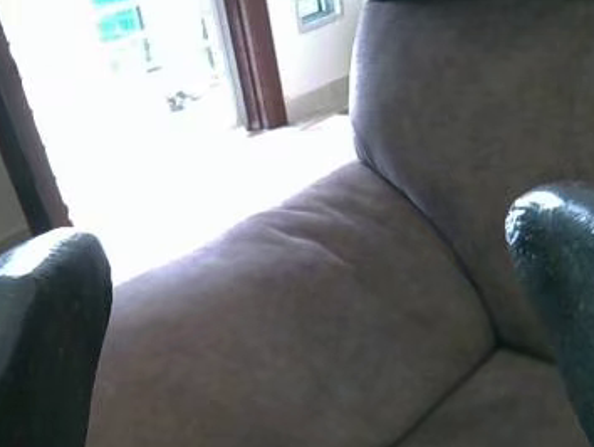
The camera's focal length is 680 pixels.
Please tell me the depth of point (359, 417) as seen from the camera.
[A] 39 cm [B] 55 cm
B
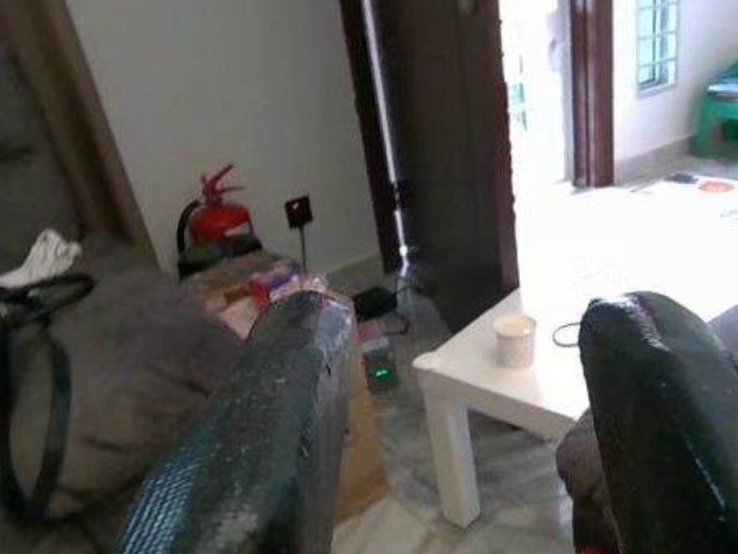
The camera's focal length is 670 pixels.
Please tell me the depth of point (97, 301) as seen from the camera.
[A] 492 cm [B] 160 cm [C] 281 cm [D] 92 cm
D
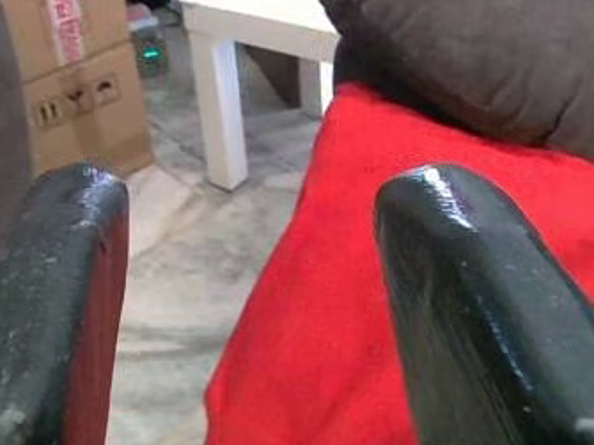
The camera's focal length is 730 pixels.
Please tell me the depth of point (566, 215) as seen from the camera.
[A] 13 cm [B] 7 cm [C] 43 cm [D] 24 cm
C
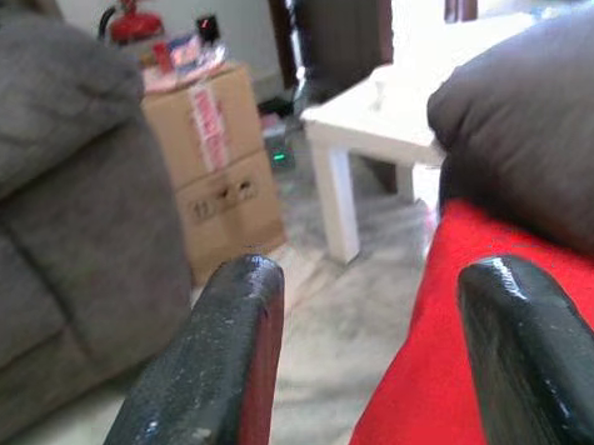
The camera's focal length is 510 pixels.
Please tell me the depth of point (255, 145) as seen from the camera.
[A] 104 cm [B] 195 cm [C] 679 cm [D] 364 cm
A
